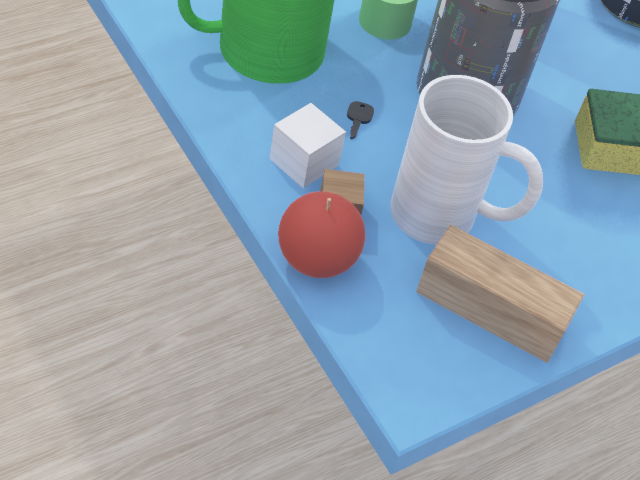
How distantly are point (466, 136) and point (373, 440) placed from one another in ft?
0.766

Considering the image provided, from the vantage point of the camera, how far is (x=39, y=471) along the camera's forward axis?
1542mm

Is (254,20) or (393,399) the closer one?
(393,399)

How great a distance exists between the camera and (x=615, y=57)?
965 millimetres

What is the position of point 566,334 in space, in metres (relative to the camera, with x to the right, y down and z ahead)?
(0.174, 0.067, 0.769)

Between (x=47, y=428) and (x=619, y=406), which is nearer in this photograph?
(x=47, y=428)

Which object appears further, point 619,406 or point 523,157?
point 619,406

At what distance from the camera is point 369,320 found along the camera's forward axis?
754 millimetres

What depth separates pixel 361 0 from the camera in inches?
38.11

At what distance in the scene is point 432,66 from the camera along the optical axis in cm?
86.1

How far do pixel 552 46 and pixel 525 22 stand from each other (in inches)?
6.99

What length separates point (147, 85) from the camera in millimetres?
891

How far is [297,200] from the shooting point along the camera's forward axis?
751 mm

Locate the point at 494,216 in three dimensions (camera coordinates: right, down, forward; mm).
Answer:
(127, -17, 792)

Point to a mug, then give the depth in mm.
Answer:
(456,165), 737 mm

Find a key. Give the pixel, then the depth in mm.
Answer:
(359,115), 873 mm

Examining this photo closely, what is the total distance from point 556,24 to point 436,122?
25.7cm

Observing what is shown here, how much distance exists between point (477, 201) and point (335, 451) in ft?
3.000

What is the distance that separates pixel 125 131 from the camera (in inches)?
77.40
